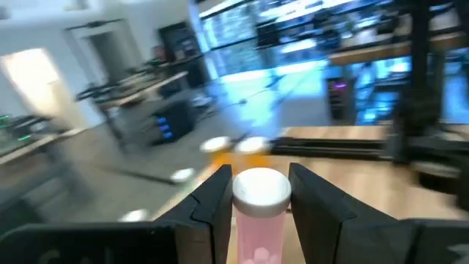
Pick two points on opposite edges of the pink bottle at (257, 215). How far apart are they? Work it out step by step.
Actual span ≈ 2.1 cm
Edge pixels: (236, 215), (284, 215)
Span in pixels = 284 − 236 = 48 px
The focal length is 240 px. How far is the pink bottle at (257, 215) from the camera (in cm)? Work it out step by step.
Distance = focal length × actual span / span in pixels = 240 × 2.1 / 48 = 10.5 cm
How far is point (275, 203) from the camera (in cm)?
9.7
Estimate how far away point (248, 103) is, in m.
3.966
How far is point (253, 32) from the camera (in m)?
4.471
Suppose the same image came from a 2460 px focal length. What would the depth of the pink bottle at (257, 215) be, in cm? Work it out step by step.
Distance = focal length × actual span / span in pixels = 2460 × 2.1 / 48 = 107.6 cm
